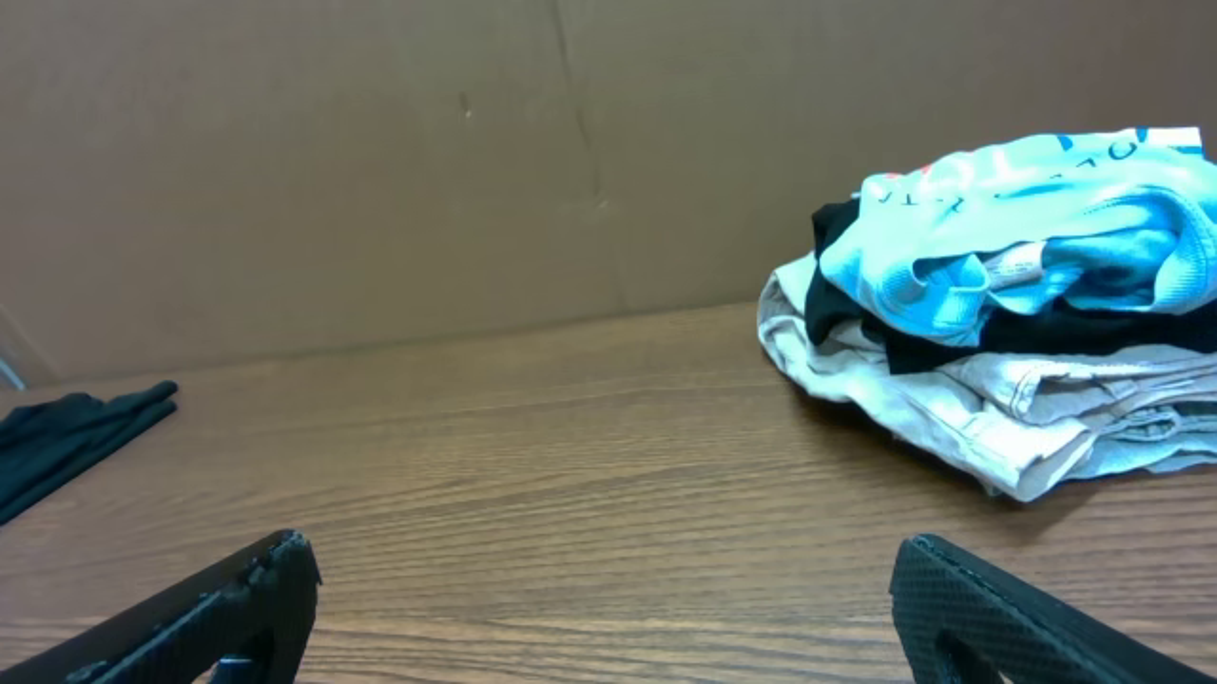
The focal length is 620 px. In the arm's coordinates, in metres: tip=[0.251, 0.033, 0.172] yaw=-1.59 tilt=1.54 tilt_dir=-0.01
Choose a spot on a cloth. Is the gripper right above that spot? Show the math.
Cloth: pixel (1037, 219)
Going straight down, the gripper lands: below the image
Error right in the image ≈ 0.215 m
Error up in the image ≈ 0.241 m
Image right, in the arm's axes = (cos(yaw), sin(yaw)) = (cos(-1.59), sin(-1.59)) = (-0.019, -1.000)
Image up, in the arm's axes = (-sin(yaw), cos(yaw)) = (1.000, -0.019)
Move = error right × image right + error up × image up = 0.215 × (-0.019, -1.000) + 0.241 × (1.000, -0.019) = (0.237, -0.220) m
New position = tip + move = (0.251, 0.033) + (0.237, -0.220) = (0.488, -0.187) m
Length of the move = √(0.237² + (-0.220)²) = 0.323 m
Lined up (within 0.02 m)? 0.323 ≥ 0.02, so no
